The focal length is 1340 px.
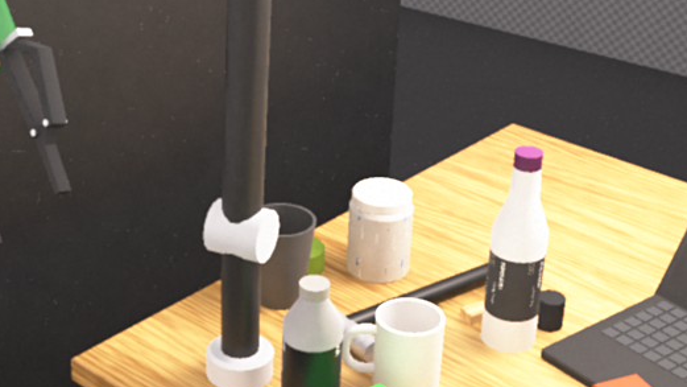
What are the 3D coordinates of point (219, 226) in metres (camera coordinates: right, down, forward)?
(-0.123, 0.033, 1.323)

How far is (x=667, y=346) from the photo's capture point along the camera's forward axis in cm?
149.4

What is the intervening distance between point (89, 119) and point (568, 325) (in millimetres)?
637

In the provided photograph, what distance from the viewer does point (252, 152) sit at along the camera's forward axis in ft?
4.228

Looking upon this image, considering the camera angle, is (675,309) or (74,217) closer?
(675,309)

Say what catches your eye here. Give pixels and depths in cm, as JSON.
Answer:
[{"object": "mug", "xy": [402, 353], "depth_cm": 137.1}, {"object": "bottle", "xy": [516, 260], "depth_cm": 143.6}, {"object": "cup", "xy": [288, 256], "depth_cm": 150.1}]

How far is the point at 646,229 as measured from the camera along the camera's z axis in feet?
5.776

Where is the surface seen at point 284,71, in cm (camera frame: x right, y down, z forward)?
(-8.6, -17.7, 194.2)

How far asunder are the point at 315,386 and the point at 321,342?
5.1cm

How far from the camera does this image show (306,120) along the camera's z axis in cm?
202.4

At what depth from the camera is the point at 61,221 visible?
1684mm

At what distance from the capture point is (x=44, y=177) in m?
1.636

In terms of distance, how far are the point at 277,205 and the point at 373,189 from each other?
0.390 feet

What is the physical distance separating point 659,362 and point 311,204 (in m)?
0.770

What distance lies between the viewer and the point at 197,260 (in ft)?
6.320

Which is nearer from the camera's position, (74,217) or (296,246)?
(296,246)

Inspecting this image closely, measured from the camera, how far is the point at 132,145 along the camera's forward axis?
1741mm
